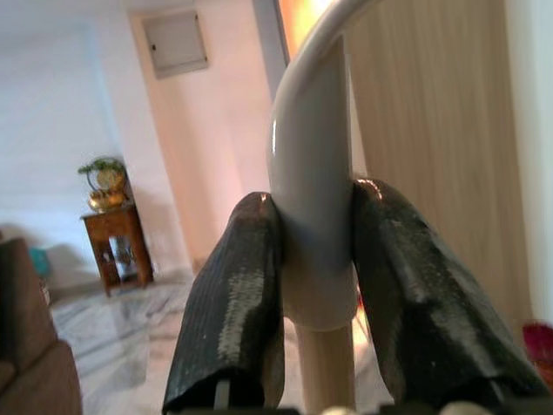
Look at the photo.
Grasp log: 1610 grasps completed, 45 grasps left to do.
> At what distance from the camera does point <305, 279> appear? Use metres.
0.091 metres
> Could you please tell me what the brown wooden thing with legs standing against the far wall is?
It is a small wooden side table.
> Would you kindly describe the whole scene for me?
A pair of black gripper jaws holds a smooth, pale object with a curved top in the foreground of a home interior. Behind it are a shiny marble-look floor, pale walls and a wood-grain panel. Some furniture, including brown seating at the left, is blurred in the background.
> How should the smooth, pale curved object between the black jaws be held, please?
Firmly but gently, without letting it twist.
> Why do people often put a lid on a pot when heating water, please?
A lid keeps the heat in, so the water boils faster.
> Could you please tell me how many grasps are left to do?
45 grasps
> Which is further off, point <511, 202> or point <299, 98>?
point <511, 202>
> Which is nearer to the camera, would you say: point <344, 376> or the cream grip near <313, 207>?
the cream grip near <313, 207>
